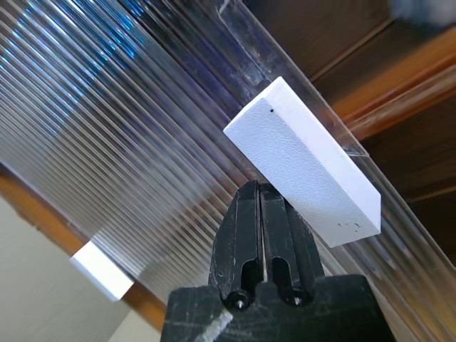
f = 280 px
Q1. Edge to edge, how wide is the white handle, in millimetres? Just the number.
A1. 25

Q2. What's the physical length of the white handle, in millimetres? Just the number.
A2. 57

Q3. The white handle is how far from the camera, in millimetres? Just the number.
A3. 84

